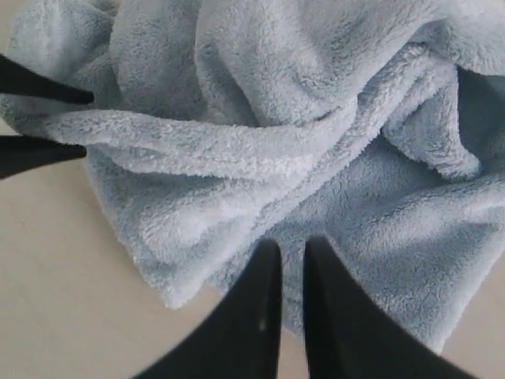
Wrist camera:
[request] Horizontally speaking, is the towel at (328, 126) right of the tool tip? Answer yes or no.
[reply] Yes.
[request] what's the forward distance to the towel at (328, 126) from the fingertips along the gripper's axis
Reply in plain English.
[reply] The towel at (328, 126) lies ahead of the gripper tips, along the gripper axis, by 7.7 centimeters.
